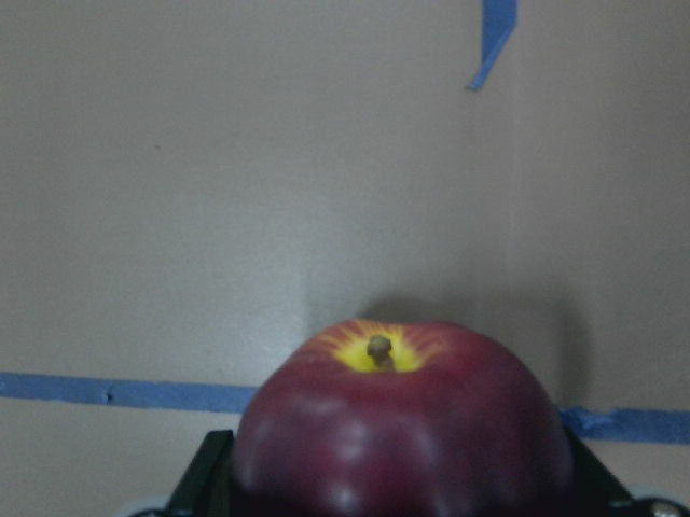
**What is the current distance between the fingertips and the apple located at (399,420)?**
0.056 m

